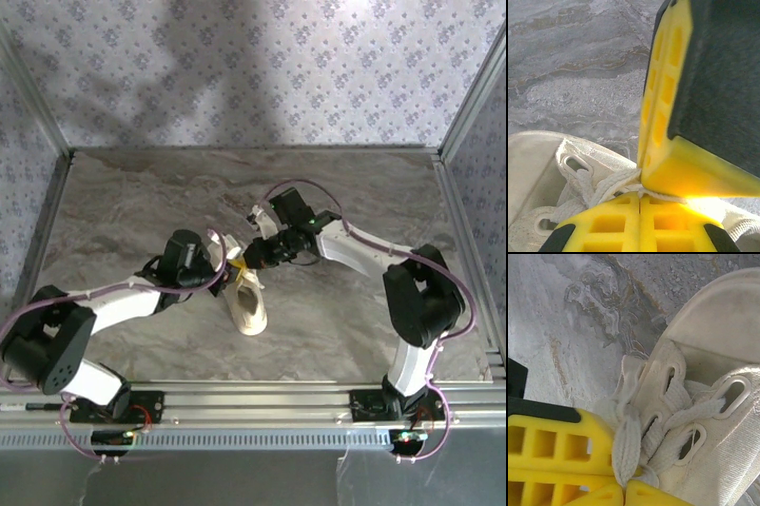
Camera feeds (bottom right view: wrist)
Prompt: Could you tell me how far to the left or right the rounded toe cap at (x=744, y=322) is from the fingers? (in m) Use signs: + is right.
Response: +0.06

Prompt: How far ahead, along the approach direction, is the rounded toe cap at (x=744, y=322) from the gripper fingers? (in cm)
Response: 5

